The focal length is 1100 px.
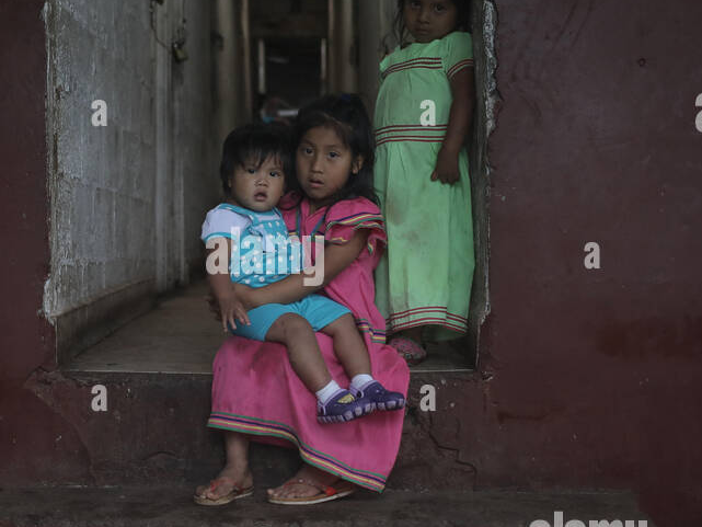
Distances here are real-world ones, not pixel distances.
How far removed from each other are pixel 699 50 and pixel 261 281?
1.59 metres

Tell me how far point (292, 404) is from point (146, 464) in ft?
1.78

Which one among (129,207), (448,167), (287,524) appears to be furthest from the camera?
(129,207)

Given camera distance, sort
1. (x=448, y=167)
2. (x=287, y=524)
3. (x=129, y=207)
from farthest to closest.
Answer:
1. (x=129, y=207)
2. (x=448, y=167)
3. (x=287, y=524)

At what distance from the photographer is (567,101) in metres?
3.63

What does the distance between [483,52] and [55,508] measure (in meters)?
2.01

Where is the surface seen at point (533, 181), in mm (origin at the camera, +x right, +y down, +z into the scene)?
(590, -264, 3626)

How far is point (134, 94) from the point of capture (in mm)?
6096

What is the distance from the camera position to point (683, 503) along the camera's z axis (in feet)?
12.0

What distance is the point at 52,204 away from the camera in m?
3.55

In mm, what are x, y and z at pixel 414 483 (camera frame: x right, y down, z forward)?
(206, 718, 3569)

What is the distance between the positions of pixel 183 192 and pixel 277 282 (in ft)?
17.5

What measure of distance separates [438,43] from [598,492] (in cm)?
163

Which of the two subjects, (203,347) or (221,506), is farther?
(203,347)

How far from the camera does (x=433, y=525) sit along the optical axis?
126 inches

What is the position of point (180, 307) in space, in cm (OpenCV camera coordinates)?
(-108, 28, 687)

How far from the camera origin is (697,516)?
3.65 m

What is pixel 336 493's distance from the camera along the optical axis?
3432 millimetres

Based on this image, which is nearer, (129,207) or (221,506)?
(221,506)

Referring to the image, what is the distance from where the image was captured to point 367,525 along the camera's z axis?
3.20 meters

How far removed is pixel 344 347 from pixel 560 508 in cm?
82

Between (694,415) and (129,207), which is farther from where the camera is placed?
(129,207)

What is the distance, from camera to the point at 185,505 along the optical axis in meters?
3.33
